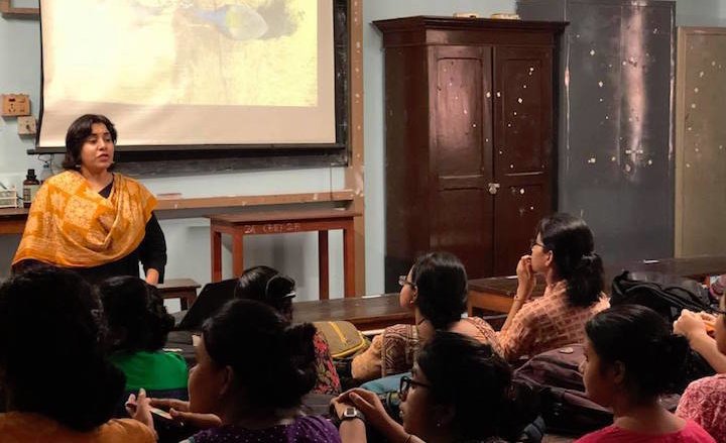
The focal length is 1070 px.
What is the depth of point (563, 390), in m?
2.662
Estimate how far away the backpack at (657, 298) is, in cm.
313.1
